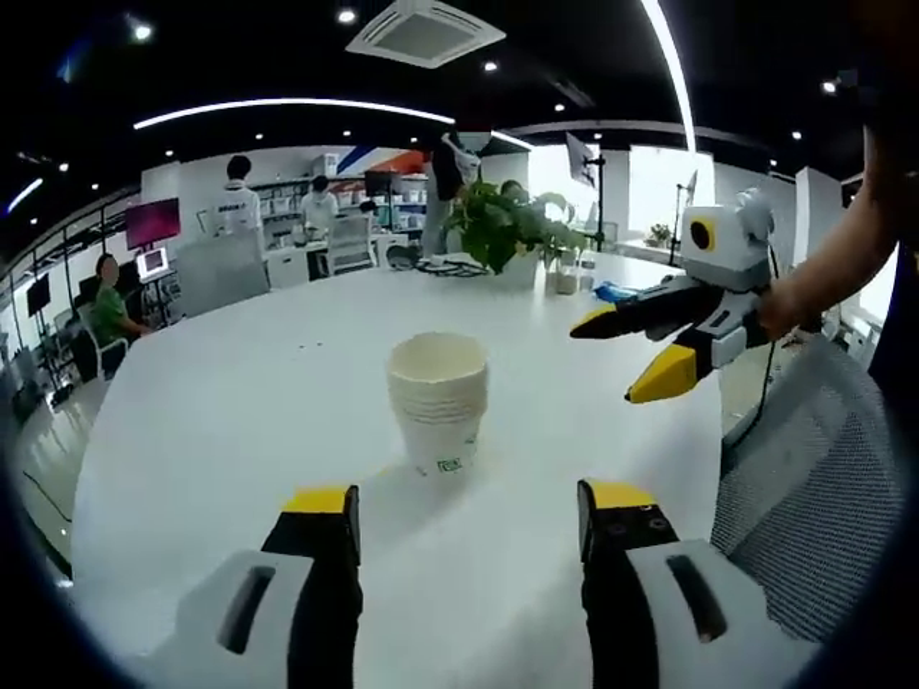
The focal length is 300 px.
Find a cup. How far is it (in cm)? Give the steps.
Location: (438, 369)
Edge pixels: (437, 333), (437, 474)
Span in pixels = 474 − 333 = 141 px
Real span ≈ 10.9 cm
Distance = focal length × real span / span in pixels = 300 × 10.9 / 141 = 23.2 cm
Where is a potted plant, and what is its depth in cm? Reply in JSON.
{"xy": [506, 230], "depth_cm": 71.5}
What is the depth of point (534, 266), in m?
0.844
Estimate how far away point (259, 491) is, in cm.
20.5
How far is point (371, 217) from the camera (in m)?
2.800
